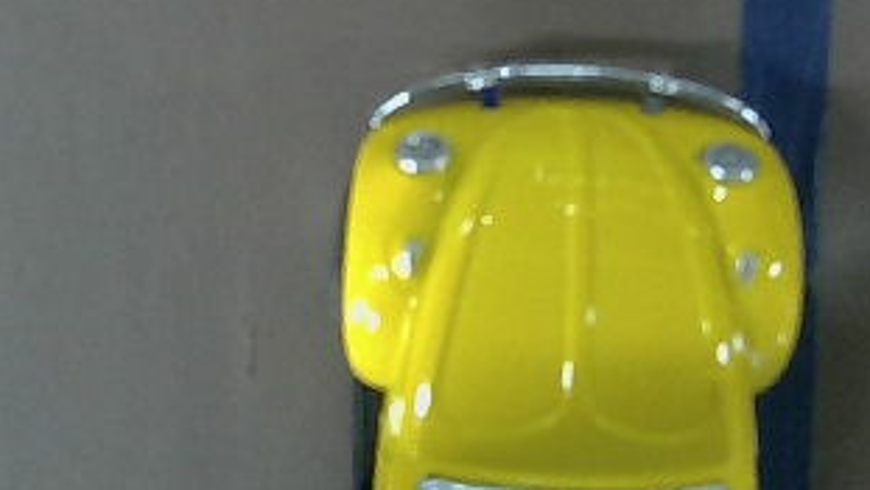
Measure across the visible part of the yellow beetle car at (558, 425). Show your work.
True span ≈ 3.7 cm
Opposite edges: (379, 425), (753, 425)
Span in the image = 753 - 379 = 374 px
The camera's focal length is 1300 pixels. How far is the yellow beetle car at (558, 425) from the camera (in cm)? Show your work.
Distance = focal length * true span / span in the image = 1300 * 3.7 / 374 = 12.9 cm
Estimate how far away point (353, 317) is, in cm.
13.3
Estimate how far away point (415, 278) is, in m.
0.131
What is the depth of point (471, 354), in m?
0.126
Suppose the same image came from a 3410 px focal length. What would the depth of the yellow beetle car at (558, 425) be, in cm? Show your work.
Distance = focal length * true span / span in the image = 3410 * 3.7 / 374 = 33.7 cm
